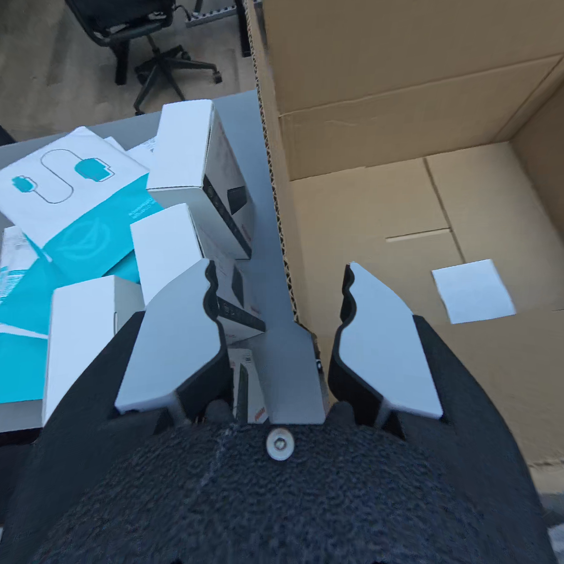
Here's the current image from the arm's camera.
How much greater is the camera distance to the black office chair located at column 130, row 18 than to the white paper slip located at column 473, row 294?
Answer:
84cm
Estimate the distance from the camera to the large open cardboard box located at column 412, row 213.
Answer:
48cm
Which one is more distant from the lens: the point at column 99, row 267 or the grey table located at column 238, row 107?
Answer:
the grey table located at column 238, row 107
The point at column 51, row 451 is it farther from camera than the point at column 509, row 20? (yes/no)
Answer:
no
